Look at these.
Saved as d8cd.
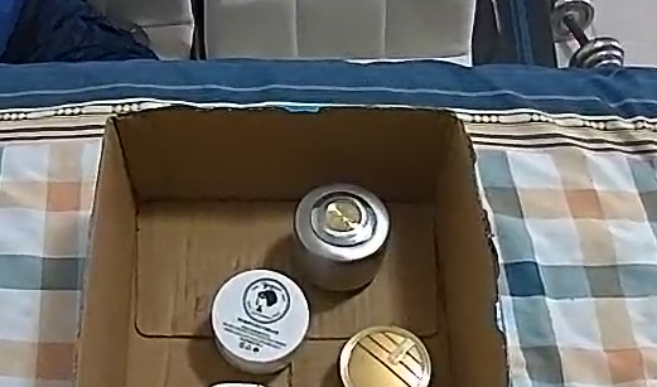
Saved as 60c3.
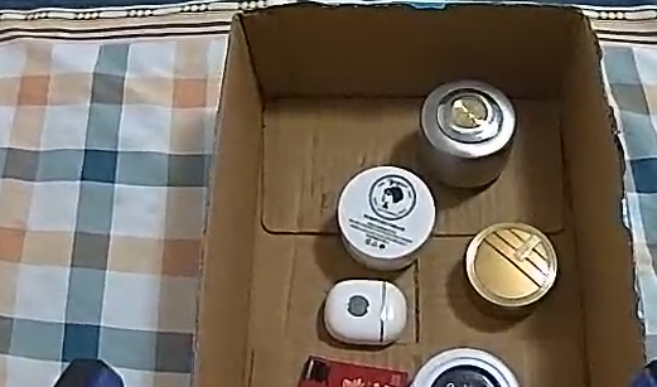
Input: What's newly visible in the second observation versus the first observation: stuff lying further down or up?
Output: down
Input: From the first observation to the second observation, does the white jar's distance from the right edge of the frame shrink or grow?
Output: shrink
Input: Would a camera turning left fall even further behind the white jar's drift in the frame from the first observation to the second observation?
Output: yes
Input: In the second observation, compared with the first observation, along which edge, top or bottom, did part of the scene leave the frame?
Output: top
